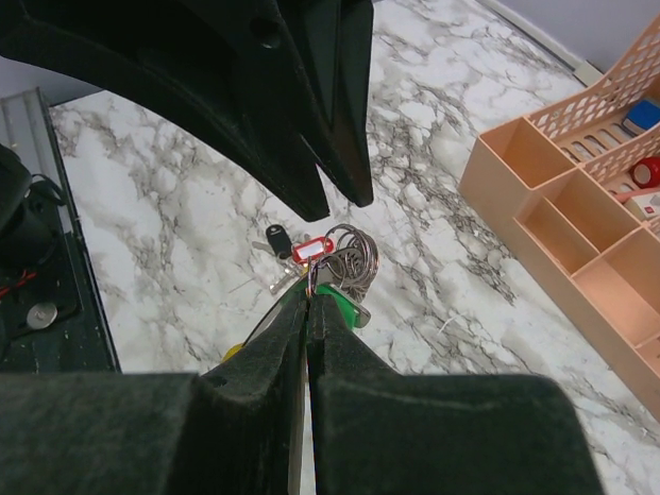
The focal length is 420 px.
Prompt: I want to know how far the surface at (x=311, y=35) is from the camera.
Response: Approx. 14.2 cm

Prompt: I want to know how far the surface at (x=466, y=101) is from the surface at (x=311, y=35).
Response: Approx. 50.7 cm

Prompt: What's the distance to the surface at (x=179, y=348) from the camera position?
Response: Approx. 41.1 cm

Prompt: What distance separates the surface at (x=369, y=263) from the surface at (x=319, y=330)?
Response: Approx. 7.4 cm

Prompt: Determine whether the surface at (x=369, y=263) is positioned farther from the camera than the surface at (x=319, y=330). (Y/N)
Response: Y

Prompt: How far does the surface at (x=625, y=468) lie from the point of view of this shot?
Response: Approx. 35.3 cm

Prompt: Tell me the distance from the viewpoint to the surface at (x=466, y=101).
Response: Approx. 58.9 cm

